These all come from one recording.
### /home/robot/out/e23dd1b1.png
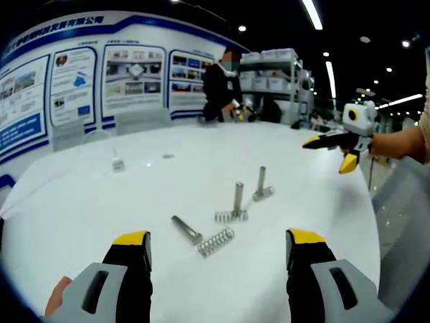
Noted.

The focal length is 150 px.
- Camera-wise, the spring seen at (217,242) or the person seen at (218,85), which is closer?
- the spring
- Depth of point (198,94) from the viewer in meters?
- 2.49 m
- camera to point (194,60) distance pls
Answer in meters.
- 2.18 m
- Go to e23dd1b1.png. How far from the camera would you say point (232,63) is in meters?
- 1.44 m
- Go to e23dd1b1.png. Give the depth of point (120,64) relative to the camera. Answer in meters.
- 1.40 m
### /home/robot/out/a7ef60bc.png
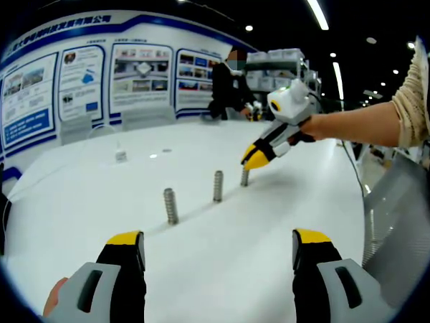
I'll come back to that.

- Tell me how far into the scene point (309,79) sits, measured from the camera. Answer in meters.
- 2.53 m
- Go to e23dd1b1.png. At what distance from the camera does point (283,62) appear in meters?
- 1.96 m
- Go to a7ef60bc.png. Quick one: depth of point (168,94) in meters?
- 2.08 m
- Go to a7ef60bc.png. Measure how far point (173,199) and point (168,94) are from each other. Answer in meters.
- 2.27 m
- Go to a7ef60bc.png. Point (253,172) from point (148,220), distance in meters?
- 0.27 m
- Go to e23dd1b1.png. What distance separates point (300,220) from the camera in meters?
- 0.21 m
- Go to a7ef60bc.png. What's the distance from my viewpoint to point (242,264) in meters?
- 0.15 m
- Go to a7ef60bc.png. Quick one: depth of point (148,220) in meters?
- 0.21 m
